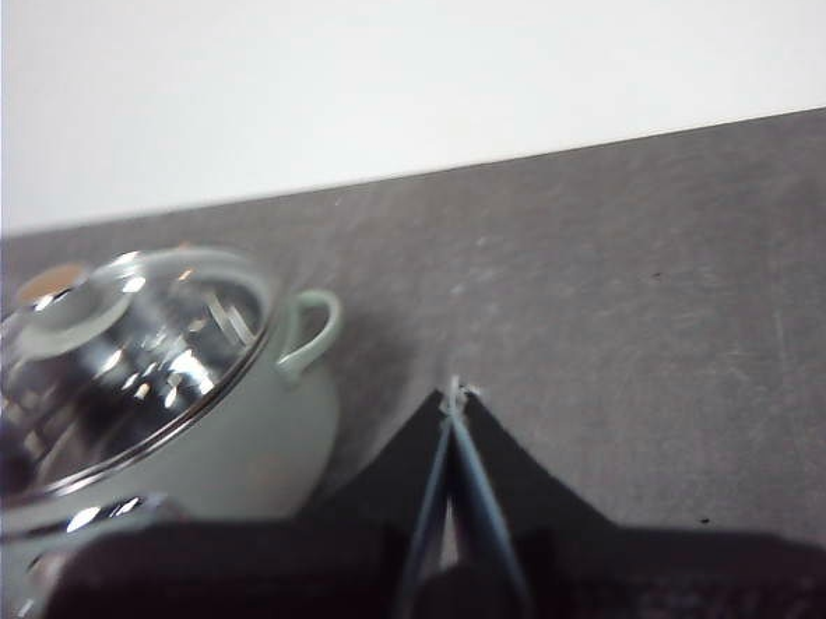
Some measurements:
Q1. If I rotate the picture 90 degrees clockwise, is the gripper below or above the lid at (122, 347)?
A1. below

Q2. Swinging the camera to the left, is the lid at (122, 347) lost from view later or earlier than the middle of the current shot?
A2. later

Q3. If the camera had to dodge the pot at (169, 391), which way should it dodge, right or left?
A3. right

